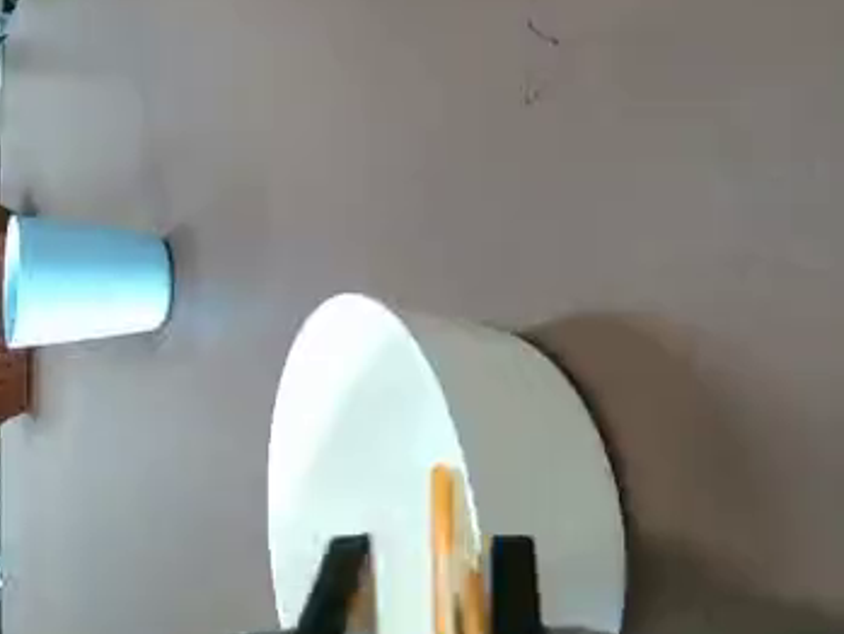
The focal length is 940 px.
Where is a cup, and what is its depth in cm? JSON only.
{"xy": [83, 281], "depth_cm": 51.7}
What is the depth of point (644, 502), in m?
0.204
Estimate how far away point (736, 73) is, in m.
0.184
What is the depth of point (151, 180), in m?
0.603
